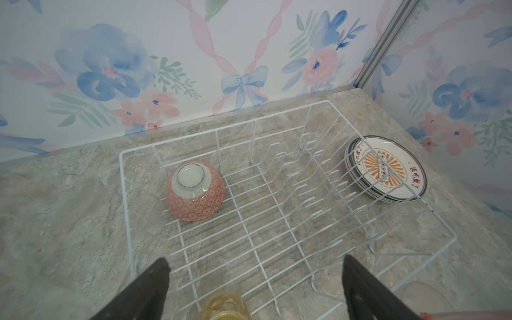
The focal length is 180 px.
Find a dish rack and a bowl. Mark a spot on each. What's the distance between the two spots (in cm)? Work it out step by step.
Dish rack: at (296, 217), depth ≈ 38.9 cm
Bowl: at (194, 191), depth ≈ 31.2 cm
Offset in the image plane ≈ 20.5 cm
Depth offset = 38.9 - 31.2 = 7.7 cm
Distance = √(offset in the image plane² + depth offset²) = √(20.5² + 7.7²) = 21.9 cm
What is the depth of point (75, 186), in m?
0.367
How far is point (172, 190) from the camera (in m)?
0.316
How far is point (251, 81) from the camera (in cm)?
52.0
